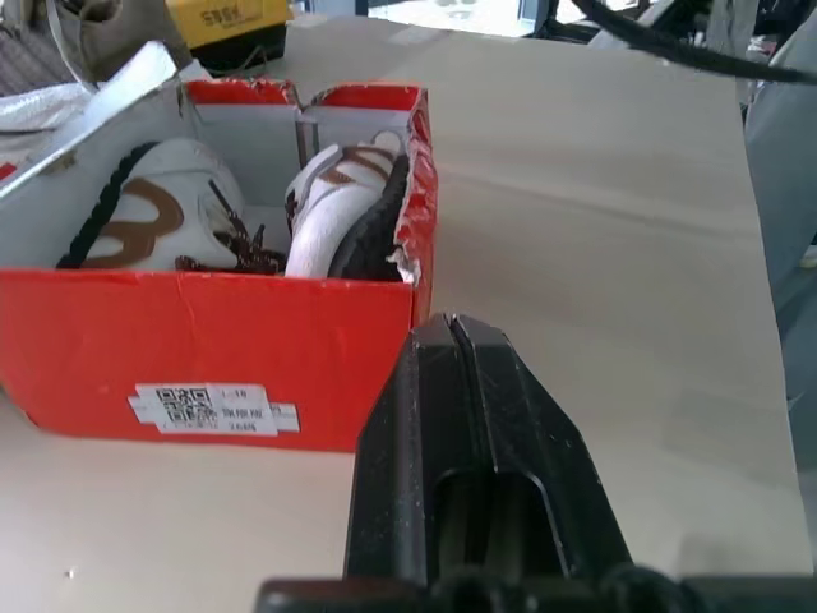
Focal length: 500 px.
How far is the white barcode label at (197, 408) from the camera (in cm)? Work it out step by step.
True span ≈ 5.7 cm
Edges: (131, 406), (296, 411)
Apparent span = √((296 - 131)² + (411 - 406)²) = 165 px
Distance from the camera = focal length · true span / apparent span = 500 · 5.7 / 165 = 17.3 cm
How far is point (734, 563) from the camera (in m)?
0.157
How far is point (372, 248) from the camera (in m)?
0.177
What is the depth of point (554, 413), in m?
0.067
